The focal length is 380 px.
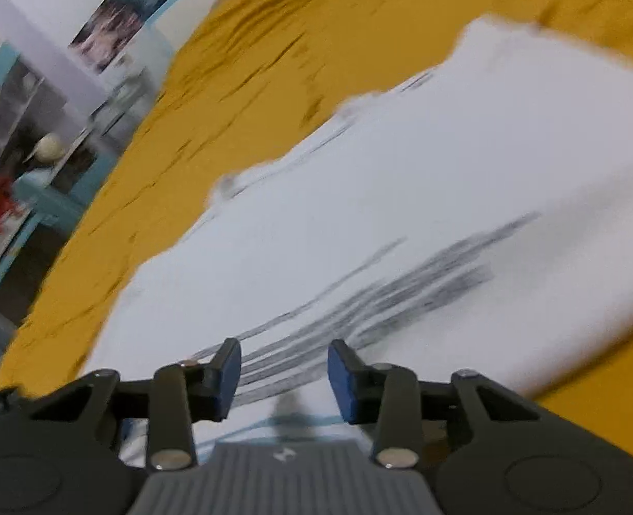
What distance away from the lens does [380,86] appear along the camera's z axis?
39.3 cm

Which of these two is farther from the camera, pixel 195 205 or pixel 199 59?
pixel 199 59

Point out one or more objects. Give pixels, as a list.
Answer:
- yellow bedspread (290, 43)

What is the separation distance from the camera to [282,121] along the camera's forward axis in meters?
0.500

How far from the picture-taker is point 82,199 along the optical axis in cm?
205.6

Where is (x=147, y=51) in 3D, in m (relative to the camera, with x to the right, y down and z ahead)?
(-0.931, -1.159, 1.804)

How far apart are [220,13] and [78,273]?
1.300m

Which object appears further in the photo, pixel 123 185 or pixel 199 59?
pixel 199 59

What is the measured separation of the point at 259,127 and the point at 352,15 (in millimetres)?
420

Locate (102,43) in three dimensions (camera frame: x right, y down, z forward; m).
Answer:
(-1.233, -1.267, 1.764)

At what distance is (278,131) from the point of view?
48.3 centimetres

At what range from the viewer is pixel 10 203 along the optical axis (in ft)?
6.964

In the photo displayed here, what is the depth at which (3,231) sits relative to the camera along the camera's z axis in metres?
2.069

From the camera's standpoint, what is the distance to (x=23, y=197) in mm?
1188

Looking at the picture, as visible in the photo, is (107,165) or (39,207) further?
(107,165)

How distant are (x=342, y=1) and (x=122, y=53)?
1.562 metres

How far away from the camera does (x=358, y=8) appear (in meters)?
0.750

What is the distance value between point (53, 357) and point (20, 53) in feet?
6.944
